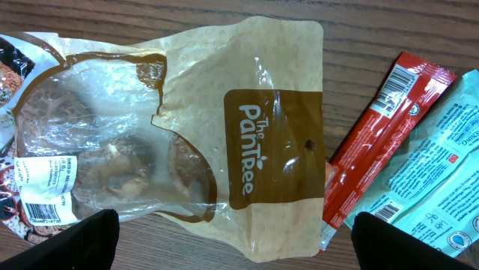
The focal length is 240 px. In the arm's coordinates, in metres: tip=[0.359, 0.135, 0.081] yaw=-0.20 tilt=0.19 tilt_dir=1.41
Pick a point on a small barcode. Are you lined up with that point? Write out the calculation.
Small barcode: at (42, 212)
Where the gripper would land: (238, 173)
Error right in the image ≈ -0.126 m
Error up in the image ≈ -0.031 m
Image right, in the arm's axes = (cos(yaw), sin(yaw)) = (cos(-0.20), sin(-0.20)) = (0.980, -0.199)
Image up, in the arm's axes = (-sin(yaw), cos(yaw)) = (0.199, 0.980)
Move = error right · image right + error up · image up = -0.126 · (0.980, -0.199) + (-0.031) · (0.199, 0.980) = (-0.130, -0.005) m
Goal = tip + move = (0.359, 0.135) + (-0.130, -0.005) = (0.229, 0.130) m
Length of the move = √((-0.130)² + (-0.005)²) = 0.130 m
Lined up (within 0.02 m)? 0.130 ≥ 0.02, so no
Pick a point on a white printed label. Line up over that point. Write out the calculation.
White printed label: at (46, 173)
Where the gripper would land: (238, 173)
Error right in the image ≈ -0.123 m
Error up in the image ≈ -0.004 m
Image right, in the arm's axes = (cos(yaw), sin(yaw)) = (cos(-0.20), sin(-0.20)) = (0.980, -0.199)
Image up, in the arm's axes = (-sin(yaw), cos(yaw)) = (0.199, 0.980)
Move = error right · image right + error up · image up = -0.123 · (0.980, -0.199) + (-0.004) · (0.199, 0.980) = (-0.121, 0.021) m
Goal = tip + move = (0.359, 0.135) + (-0.121, 0.021) = (0.238, 0.156) m
Length of the move = √((-0.121)² + 0.021²) = 0.123 m
Already lined up (within 0.02 m)? 0.123 ≥ 0.02, so no
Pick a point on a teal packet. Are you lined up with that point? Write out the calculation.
Teal packet: at (421, 196)
Where the gripper would land: (238, 173)
Error right in the image ≈ 0.122 m
Error up in the image ≈ -0.020 m
Image right, in the arm's axes = (cos(yaw), sin(yaw)) = (cos(-0.20), sin(-0.20)) = (0.980, -0.199)
Image up, in the arm's axes = (-sin(yaw), cos(yaw)) = (0.199, 0.980)
Move = error right · image right + error up · image up = 0.122 · (0.980, -0.199) + (-0.020) · (0.199, 0.980) = (0.116, -0.044) m
Goal = tip + move = (0.359, 0.135) + (0.116, -0.044) = (0.475, 0.091) m
Length of the move = √(0.116² + (-0.044)²) = 0.124 m
Lined up (within 0.02 m)? 0.124 ≥ 0.02, so no
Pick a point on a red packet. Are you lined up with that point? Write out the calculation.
Red packet: at (418, 81)
Where the gripper would land: (238, 173)
Error right in the image ≈ 0.114 m
Error up in the image ≈ 0.054 m
Image right, in the arm's axes = (cos(yaw), sin(yaw)) = (cos(-0.20), sin(-0.20)) = (0.980, -0.199)
Image up, in the arm's axes = (-sin(yaw), cos(yaw)) = (0.199, 0.980)
Move = error right · image right + error up · image up = 0.114 · (0.980, -0.199) + 0.054 · (0.199, 0.980) = (0.122, 0.030) m
Goal = tip + move = (0.359, 0.135) + (0.122, 0.030) = (0.481, 0.165) m
Length of the move = √(0.122² + 0.030²) = 0.126 m
Lined up (within 0.02 m)? 0.126 ≥ 0.02, so no
